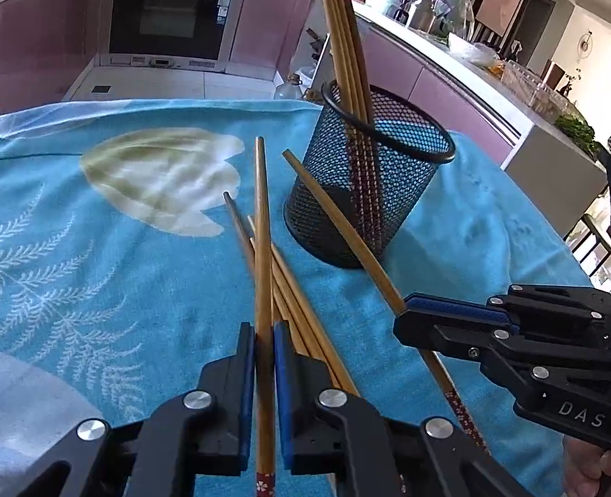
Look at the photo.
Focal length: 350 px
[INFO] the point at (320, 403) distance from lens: 7.9 centimetres
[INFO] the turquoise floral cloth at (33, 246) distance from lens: 15.8 centimetres
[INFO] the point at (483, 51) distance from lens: 84.7 centimetres
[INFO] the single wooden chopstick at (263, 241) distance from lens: 15.4 centimetres
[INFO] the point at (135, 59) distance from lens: 186.5 centimetres
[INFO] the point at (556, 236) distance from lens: 41.3 centimetres
